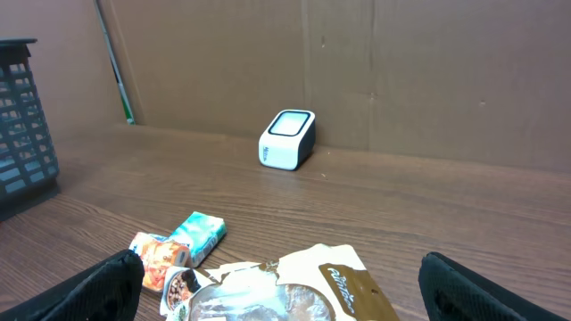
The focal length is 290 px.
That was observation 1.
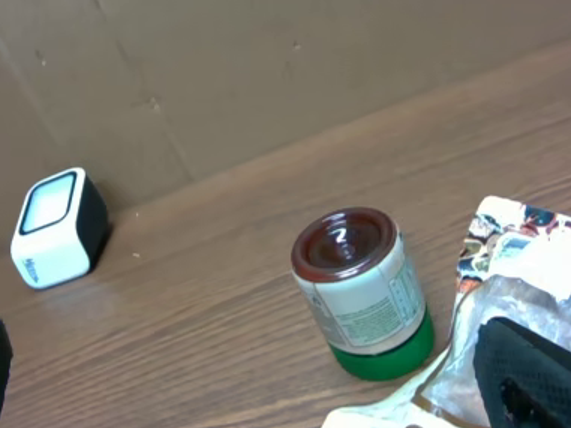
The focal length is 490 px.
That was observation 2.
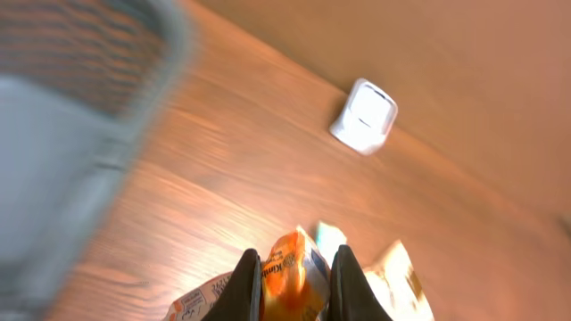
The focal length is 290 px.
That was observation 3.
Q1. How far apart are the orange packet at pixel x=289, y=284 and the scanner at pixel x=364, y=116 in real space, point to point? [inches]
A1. 23.3 inches

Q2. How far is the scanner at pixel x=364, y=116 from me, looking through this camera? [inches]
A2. 24.8 inches

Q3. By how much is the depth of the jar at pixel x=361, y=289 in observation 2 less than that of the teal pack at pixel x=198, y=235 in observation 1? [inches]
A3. 4.7 inches

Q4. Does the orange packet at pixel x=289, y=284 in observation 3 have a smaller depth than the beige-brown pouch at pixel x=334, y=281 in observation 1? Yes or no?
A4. Yes

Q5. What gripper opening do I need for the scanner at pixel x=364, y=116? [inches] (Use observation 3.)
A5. 4.5 inches

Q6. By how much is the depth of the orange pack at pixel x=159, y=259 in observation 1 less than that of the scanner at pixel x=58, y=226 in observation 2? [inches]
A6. 8.8 inches

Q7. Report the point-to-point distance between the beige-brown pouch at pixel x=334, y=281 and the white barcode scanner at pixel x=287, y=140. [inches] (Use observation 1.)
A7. 12.7 inches

